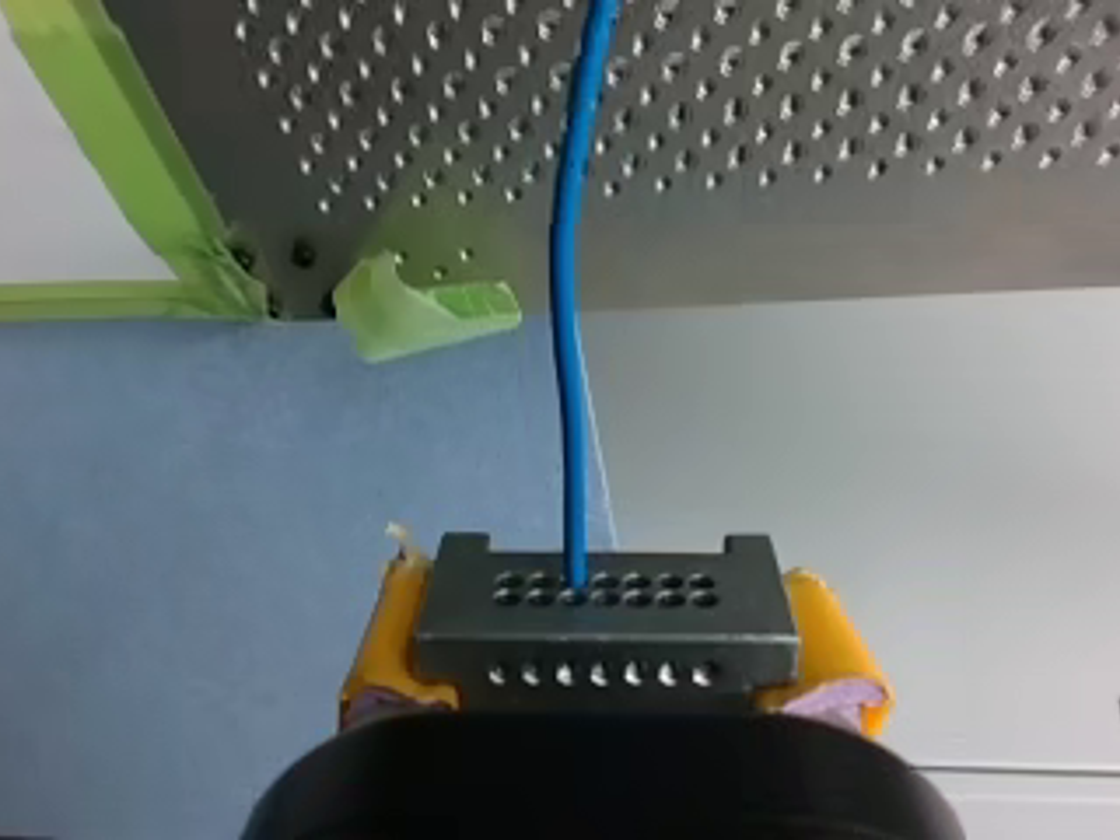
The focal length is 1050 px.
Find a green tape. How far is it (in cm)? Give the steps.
Position in the image: (400, 320)
Edge pixels: (341, 318), (480, 283)
Size in the image = √((480 - 341)² + (318 - 283)²) = 143 px
True size ≈ 6.5 cm
Distance from the camera = focal length · true size / size in the image = 1050 · 6.5 / 143 = 47.7 cm
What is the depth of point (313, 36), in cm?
37.4
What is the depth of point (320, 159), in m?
0.416
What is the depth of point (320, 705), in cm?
73.6
